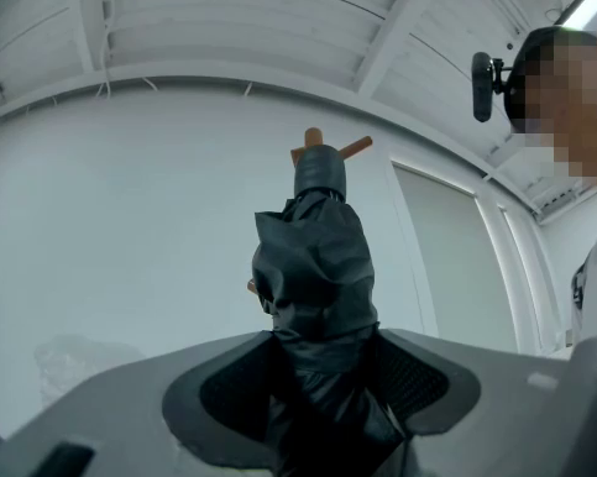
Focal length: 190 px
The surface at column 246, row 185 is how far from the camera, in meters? 0.762
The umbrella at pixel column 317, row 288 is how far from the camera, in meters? 0.094
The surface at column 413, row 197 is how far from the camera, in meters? 1.247
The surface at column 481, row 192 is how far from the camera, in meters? 1.595
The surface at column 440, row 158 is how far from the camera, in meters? 1.440
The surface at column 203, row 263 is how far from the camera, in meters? 0.591
